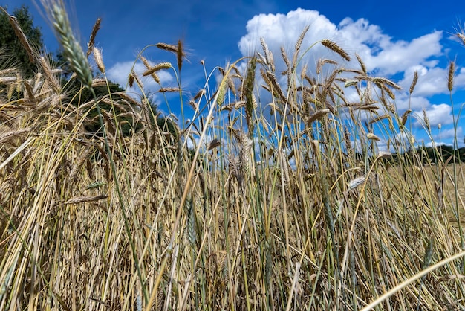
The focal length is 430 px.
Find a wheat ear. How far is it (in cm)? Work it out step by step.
Pixel: (70, 45)
Opposite edges: (52, 4), (89, 88)
Apparent size = √((89 - 52)² + (88 - 4)²) = 92 px
True size ≈ 8.5 cm
Distance from the camera = focal length · true size / apparent size = 430 · 8.5 / 92 = 39.7 cm
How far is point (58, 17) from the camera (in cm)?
40.0
